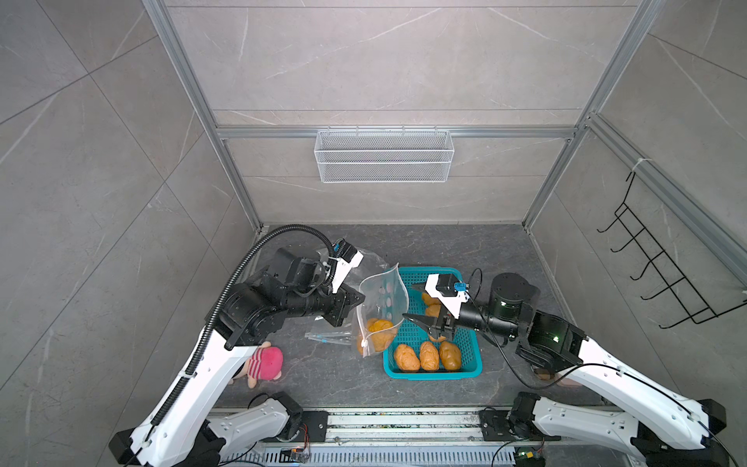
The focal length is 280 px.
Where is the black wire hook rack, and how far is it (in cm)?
(626, 216), 77.4 cm
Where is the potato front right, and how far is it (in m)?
(449, 354), 0.825 m
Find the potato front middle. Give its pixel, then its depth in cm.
(428, 357), 81.5 cm
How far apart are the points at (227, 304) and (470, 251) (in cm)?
95.6
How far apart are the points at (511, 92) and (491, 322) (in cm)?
74.0
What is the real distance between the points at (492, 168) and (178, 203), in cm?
103.7
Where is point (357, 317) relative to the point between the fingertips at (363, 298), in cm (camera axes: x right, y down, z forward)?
-1.3, 4.1, -0.2
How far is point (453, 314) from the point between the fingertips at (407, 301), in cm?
10.4
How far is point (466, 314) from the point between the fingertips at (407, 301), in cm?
12.0
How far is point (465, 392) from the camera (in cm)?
80.9
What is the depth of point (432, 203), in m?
1.18
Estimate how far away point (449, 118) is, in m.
0.92
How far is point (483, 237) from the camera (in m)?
1.20
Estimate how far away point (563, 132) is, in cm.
94.1
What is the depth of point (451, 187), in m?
1.15
